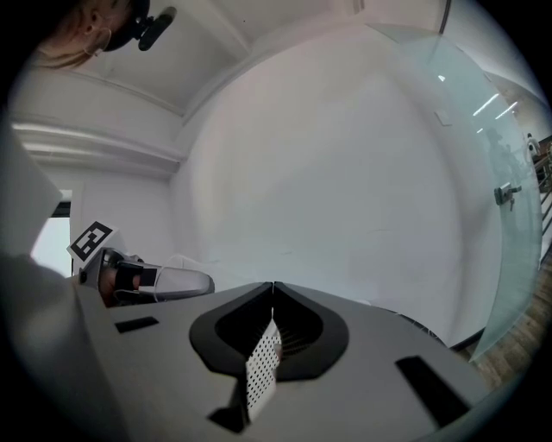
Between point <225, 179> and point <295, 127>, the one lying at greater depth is point <225, 179>.
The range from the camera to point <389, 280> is 0.445 metres.
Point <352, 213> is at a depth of 0.523 metres.
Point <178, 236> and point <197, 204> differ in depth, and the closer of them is point <197, 204>.
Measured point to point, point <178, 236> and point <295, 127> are 1.451 metres apart.
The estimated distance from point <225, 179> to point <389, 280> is 1.093 metres.
